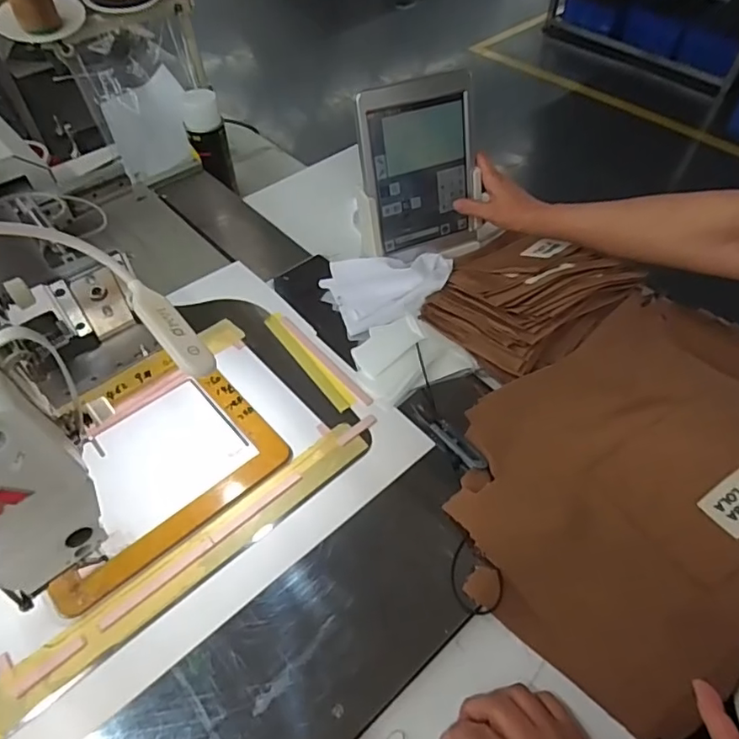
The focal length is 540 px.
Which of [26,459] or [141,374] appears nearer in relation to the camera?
[26,459]

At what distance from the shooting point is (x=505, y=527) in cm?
51.0

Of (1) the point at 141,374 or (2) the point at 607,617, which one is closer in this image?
(2) the point at 607,617

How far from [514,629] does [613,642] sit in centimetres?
8.1

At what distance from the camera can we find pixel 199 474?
54.5cm

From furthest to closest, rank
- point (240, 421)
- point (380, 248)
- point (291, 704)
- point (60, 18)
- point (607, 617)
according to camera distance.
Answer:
point (60, 18) → point (380, 248) → point (240, 421) → point (607, 617) → point (291, 704)

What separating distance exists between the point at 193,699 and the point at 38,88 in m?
2.264

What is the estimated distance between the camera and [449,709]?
1.433 feet

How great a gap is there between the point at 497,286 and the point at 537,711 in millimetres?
410

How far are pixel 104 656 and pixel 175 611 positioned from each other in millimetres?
61

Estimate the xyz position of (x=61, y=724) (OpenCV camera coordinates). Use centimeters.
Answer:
(-23.6, 27.1, 41.4)

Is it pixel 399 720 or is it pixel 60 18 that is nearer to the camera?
pixel 399 720

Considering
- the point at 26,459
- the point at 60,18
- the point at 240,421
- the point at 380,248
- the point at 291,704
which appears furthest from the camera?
the point at 60,18

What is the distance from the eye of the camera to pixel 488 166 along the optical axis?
0.667m

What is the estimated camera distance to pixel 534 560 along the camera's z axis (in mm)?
496

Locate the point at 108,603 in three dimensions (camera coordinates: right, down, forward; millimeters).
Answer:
(-225, 201, 467)

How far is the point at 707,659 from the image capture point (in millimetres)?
446

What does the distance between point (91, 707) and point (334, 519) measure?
239 millimetres

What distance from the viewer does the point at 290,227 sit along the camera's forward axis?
846 mm

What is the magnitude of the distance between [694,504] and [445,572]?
23.8 cm

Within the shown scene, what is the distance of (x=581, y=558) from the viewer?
492 millimetres

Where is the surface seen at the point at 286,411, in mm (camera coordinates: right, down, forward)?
(-90, 45, 589)

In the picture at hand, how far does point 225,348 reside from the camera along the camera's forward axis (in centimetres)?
64.0
